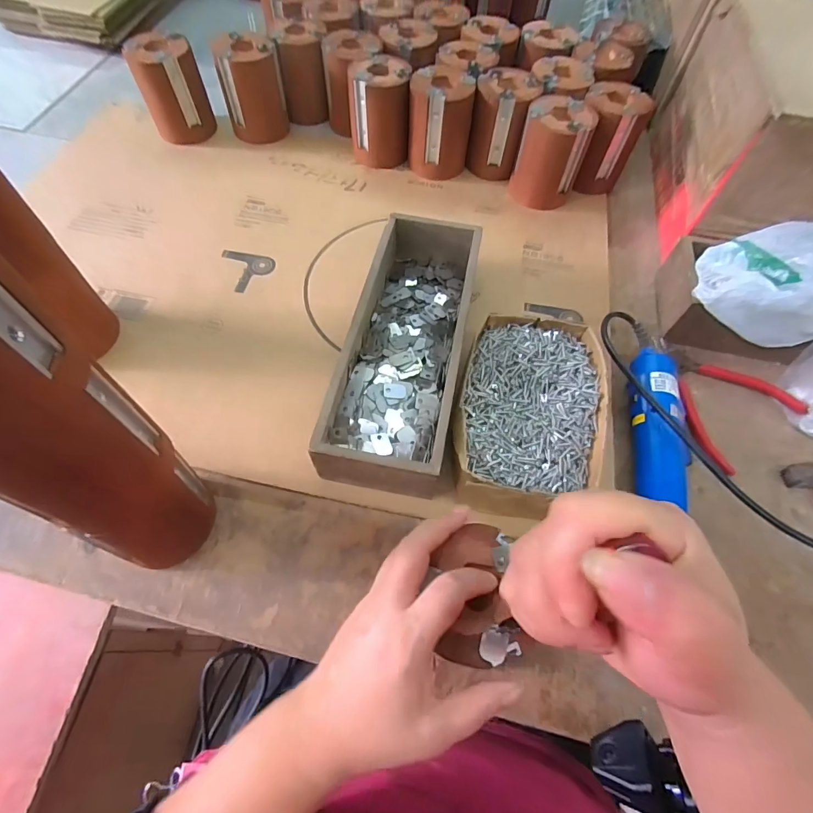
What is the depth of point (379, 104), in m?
0.533
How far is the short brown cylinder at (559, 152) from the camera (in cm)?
54.0
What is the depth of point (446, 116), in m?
0.521
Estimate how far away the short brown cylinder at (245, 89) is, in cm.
58.6
